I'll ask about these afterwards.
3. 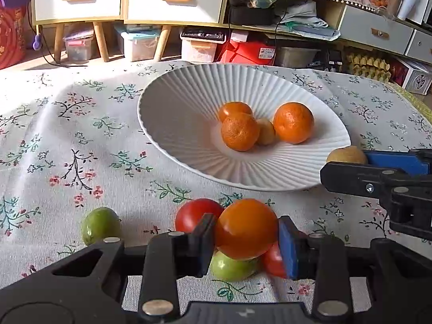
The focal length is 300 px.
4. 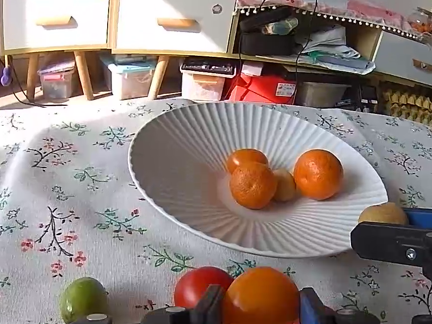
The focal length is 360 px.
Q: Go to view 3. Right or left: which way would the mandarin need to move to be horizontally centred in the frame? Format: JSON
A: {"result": "left"}
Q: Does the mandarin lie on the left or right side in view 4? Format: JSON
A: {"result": "right"}
